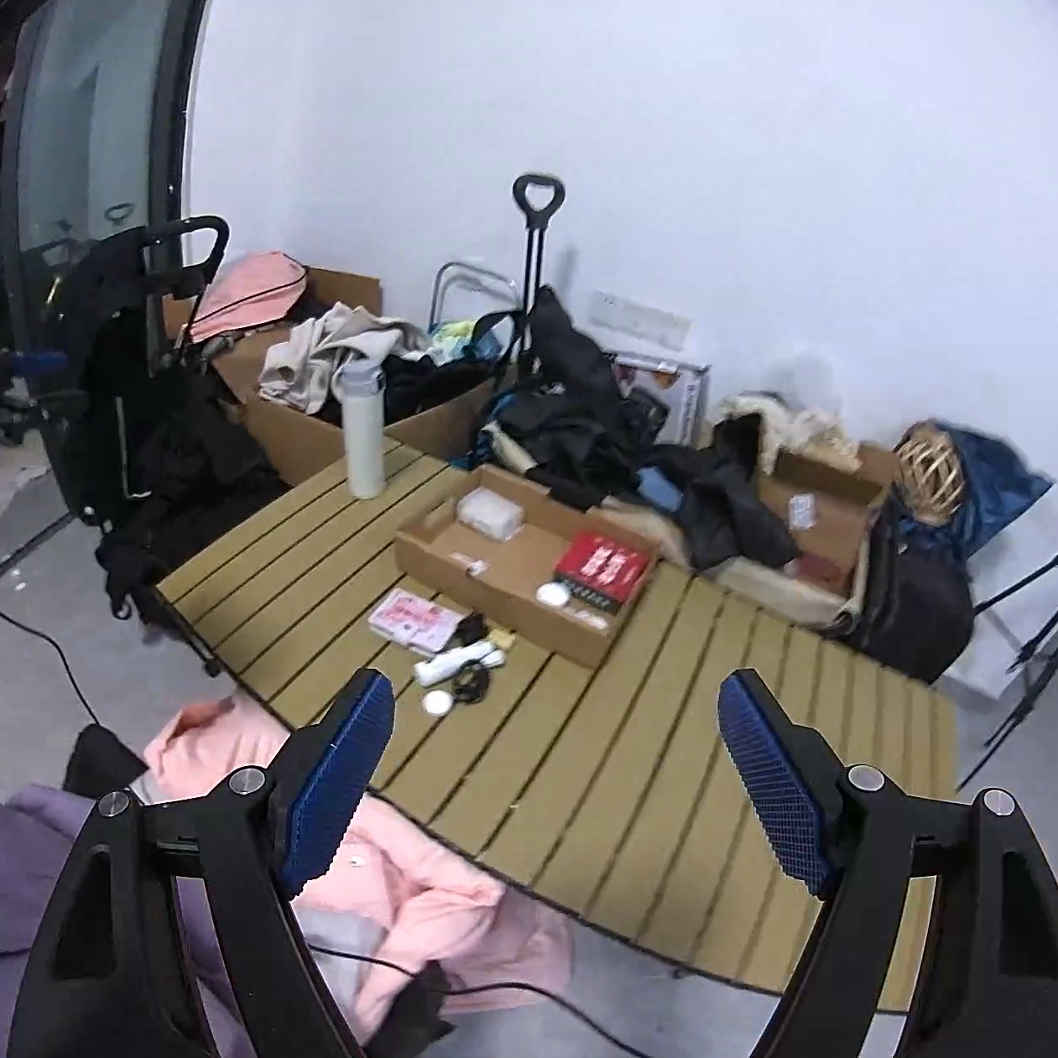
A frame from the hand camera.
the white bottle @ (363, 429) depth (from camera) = 72 cm
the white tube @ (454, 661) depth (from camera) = 57 cm
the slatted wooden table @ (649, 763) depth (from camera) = 53 cm
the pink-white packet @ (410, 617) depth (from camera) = 62 cm
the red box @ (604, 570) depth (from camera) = 71 cm
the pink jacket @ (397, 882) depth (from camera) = 38 cm
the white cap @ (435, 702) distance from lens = 54 cm
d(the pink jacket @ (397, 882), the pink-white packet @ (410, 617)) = 32 cm
